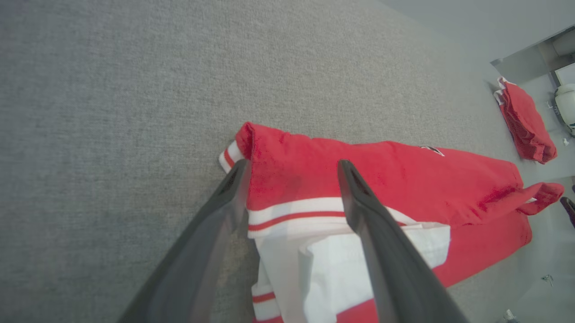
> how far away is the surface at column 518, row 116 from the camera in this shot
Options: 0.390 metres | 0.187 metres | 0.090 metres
0.390 metres
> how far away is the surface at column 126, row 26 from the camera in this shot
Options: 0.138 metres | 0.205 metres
0.138 metres
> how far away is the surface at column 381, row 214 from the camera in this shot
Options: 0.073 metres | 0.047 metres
0.073 metres
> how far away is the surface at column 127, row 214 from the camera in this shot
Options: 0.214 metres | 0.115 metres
0.115 metres
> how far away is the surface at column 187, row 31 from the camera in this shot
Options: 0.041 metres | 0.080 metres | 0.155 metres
0.155 metres
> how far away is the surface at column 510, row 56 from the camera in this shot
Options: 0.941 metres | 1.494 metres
0.941 metres
